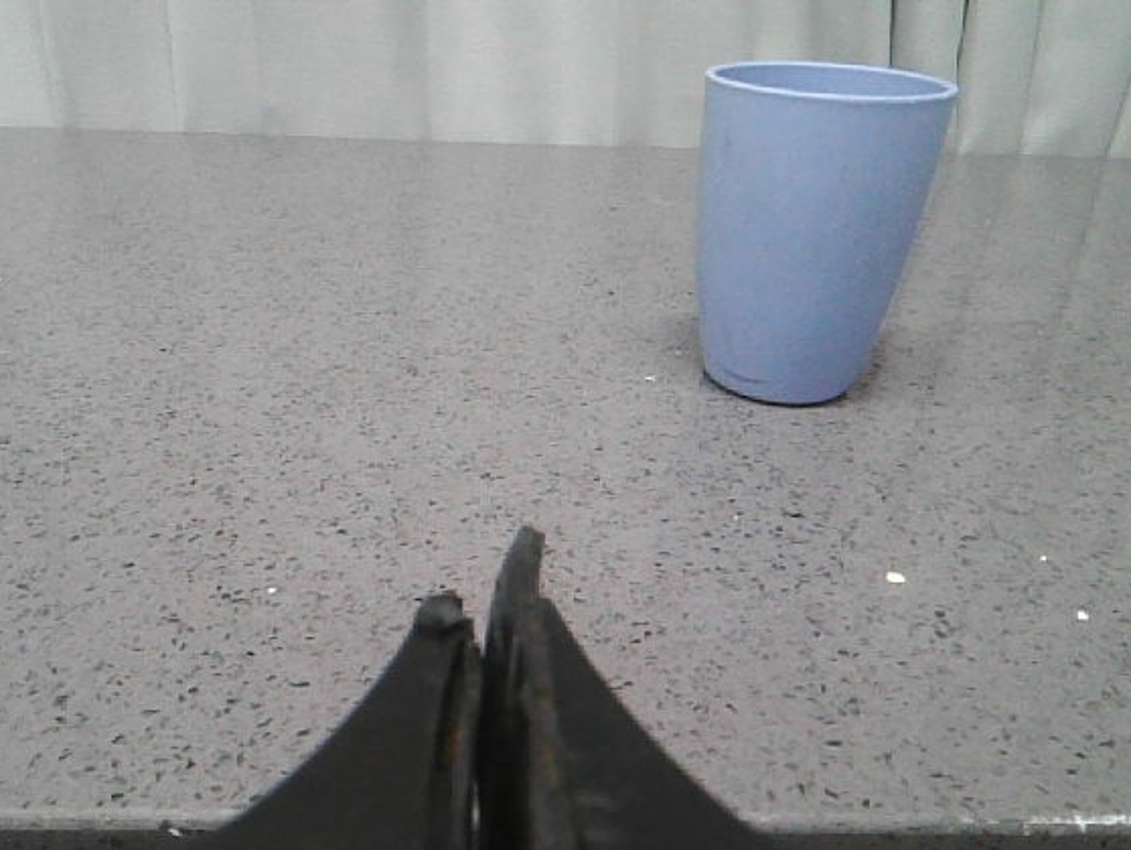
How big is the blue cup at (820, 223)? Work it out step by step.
Actual size ≈ 12.1 cm
Edges: (806, 404), (833, 62)
Apparent size = √((833 - 806)² + (404 - 62)²) = 343 px
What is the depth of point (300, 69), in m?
0.73
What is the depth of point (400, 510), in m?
0.28
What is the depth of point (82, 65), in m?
0.73
